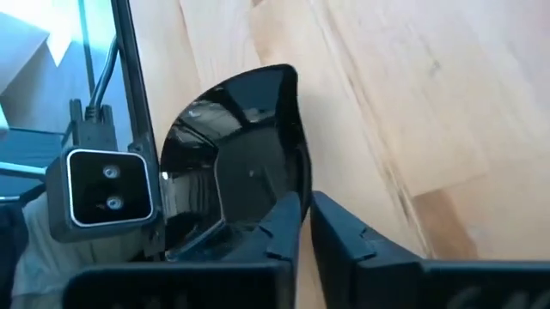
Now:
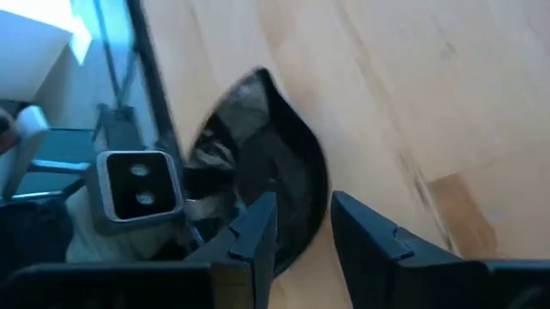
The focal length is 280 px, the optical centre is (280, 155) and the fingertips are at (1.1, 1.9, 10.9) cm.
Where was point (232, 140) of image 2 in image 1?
[209, 138]
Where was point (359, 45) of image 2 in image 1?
[350, 60]
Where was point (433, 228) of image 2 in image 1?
[415, 241]
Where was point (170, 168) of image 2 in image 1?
[144, 172]
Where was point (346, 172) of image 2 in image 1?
[328, 177]
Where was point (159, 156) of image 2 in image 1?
[133, 159]
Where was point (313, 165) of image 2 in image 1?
[300, 167]
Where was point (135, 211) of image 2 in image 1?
[102, 216]
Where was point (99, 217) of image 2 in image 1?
[58, 222]
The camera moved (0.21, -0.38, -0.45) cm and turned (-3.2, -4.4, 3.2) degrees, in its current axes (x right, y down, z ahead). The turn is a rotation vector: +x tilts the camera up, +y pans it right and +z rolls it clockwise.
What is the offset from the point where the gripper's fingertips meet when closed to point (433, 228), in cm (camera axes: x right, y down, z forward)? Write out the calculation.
Same point in image 1: (415, 241)
Lens distortion: small
With the camera's turn undone = (415, 241) rotated by (3.2, 4.4, -3.2) degrees = (445, 219)
Disparity in x = 445 - 433 = 12 px
Pixels from centre = 445 - 280 = 165 px
Depth = (focal length * move right - pixels from centre * move ahead) / disparity = (280 * 0.21 - 165 * (-0.45)) / 12 = (58.8 - (-74.25)) / 12 = 133.05 / 12 = 11.1 cm
Right of the camera = (x - centre x) * depth / focal length = (433 - 280) * 11.1 / 280 = 6.1 cm
Down from the camera = (y - centre y) * depth / focal length = (228 - 155) * 11.1 / 280 = 2.9 cm
From the fingertips = (right, down, depth) - fingertips = (6.1, 2.9, 11.1) - (1.1, 1.9, 10.9) = (5.0, 1.0, 0.2) cm
If I closed now, would that point be between the fingertips? no
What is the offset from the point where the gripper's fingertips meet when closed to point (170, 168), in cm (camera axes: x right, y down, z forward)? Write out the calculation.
Same point in image 1: (144, 172)
Lens distortion: small
With the camera's turn undone = (144, 172) rotated by (3.2, 4.4, -3.2) degrees = (171, 163)
Disparity in y = 163 - 168 = -5 px, too small to triangulate
Depth ~ 18.6 cm
Right of the camera = (x - centre x) * depth / focal length = (170 - 280) * 18.6 / 280 = -7.3 cm
Down from the camera = (y - centre y) * depth / focal length = (168 - 155) * 18.6 / 280 = 0.9 cm
From the fingertips = (right, down, depth) - fingertips = (-7.3, 0.9, 18.6) - (1.1, 1.9, 10.9) = (-8.4, -1.0, 7.7) cm
If I closed now, would that point be between the fingertips? no
